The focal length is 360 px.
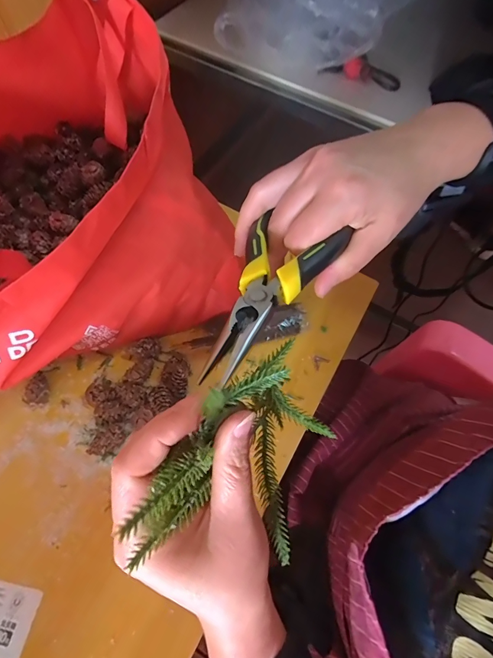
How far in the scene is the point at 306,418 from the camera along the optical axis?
21.5 cm

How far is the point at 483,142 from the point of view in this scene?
21.8 cm

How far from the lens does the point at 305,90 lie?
574 millimetres

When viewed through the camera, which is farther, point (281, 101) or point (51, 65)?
point (281, 101)

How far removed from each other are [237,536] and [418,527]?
0.406 feet

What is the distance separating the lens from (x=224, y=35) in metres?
0.502

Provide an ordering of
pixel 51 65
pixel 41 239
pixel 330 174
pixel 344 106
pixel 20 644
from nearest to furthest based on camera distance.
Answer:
pixel 330 174
pixel 20 644
pixel 51 65
pixel 41 239
pixel 344 106

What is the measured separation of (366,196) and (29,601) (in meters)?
0.407

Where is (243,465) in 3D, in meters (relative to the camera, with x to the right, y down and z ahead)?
(-0.001, 0.063, 0.166)

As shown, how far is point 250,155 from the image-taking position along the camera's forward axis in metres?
0.800

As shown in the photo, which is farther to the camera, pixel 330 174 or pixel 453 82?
pixel 453 82

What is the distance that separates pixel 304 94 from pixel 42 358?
1.796ft

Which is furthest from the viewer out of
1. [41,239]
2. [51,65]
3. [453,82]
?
[453,82]

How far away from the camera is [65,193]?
41.8 cm

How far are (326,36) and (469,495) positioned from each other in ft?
2.083

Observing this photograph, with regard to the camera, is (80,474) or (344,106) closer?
(80,474)

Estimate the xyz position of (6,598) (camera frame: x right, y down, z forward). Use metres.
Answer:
(-0.203, 0.228, 0.304)

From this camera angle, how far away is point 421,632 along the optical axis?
0.589ft

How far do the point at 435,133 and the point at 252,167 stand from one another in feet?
2.222

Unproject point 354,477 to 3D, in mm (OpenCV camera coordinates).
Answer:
(123, 169, 409)

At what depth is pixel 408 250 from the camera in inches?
25.19

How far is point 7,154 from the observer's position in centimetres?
40.5

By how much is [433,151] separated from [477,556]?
0.226 metres
